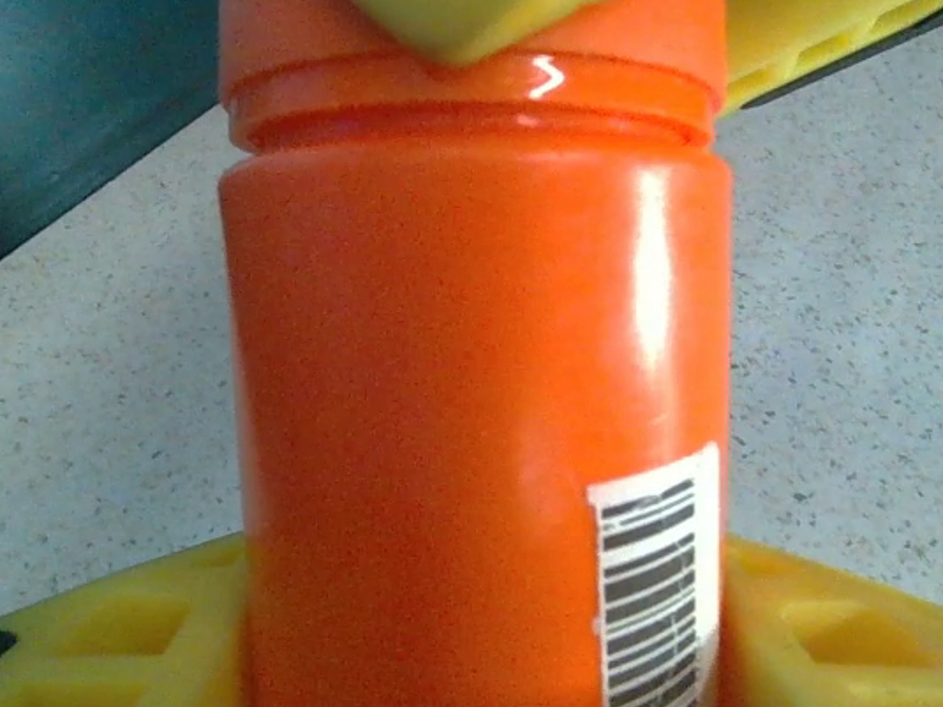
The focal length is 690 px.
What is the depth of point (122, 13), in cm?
39.6
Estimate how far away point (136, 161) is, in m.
0.432
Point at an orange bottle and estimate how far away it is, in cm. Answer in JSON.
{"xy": [478, 267], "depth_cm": 5.0}
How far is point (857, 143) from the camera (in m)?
0.364
